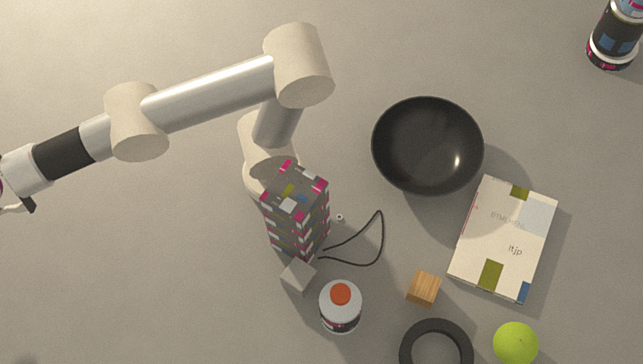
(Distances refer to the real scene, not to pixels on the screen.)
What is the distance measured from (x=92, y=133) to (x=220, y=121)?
1.115 ft

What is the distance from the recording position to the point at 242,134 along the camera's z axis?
1145mm

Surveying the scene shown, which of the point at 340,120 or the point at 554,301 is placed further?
the point at 340,120

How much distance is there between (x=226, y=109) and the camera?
99.4 centimetres

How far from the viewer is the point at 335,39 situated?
4.552ft

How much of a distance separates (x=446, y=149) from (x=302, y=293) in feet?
1.159

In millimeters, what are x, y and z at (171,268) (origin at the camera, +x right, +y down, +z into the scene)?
(-241, 139, 1218)

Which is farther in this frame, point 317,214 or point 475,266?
point 475,266

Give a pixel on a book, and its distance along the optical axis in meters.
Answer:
(502, 239), 1.208 meters

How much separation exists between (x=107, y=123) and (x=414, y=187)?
507mm

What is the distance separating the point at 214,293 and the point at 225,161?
9.11 inches

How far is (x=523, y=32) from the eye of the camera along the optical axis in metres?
1.383

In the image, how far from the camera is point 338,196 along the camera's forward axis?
4.139 ft

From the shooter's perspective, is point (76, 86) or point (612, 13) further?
point (76, 86)

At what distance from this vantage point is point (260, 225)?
1244 mm

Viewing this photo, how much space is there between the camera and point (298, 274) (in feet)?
3.820

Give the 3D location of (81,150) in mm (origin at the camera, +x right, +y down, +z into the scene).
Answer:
(-323, -42, 1018)

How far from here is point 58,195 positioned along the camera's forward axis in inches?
50.19
